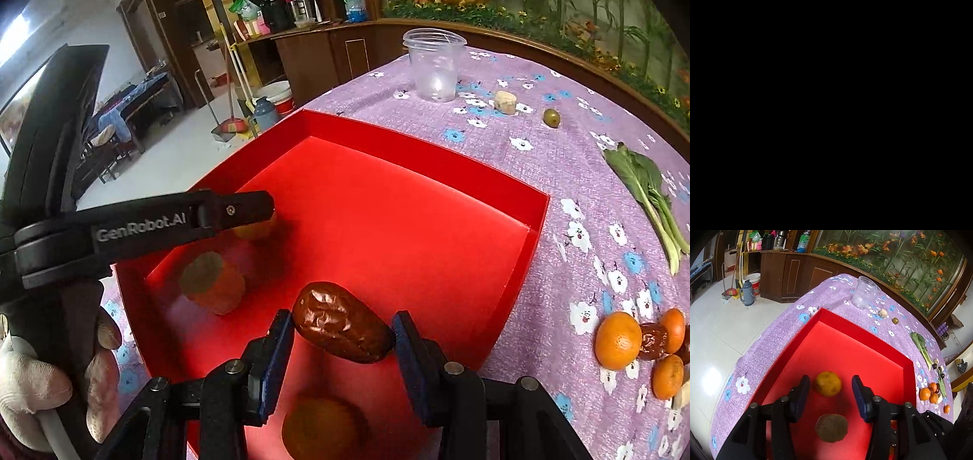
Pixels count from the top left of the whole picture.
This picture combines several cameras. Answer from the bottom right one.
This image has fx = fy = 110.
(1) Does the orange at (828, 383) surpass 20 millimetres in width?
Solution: Yes
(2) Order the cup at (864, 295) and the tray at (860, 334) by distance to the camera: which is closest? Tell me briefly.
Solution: The tray is nearer.
